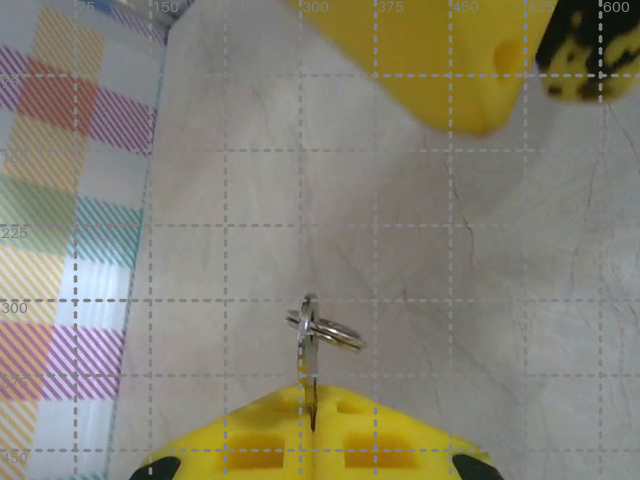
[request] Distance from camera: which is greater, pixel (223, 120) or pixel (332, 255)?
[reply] pixel (223, 120)
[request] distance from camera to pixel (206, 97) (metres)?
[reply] 0.538 m
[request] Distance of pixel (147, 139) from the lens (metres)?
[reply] 0.667 m
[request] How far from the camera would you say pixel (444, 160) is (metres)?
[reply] 0.266 m
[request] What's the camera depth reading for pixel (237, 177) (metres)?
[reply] 0.438 m
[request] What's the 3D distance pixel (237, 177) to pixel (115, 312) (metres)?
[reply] 0.285 m
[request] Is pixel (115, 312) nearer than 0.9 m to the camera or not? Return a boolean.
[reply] true
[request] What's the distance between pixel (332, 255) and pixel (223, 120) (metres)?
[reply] 0.258 m
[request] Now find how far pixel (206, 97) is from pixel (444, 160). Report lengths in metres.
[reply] 0.371 m
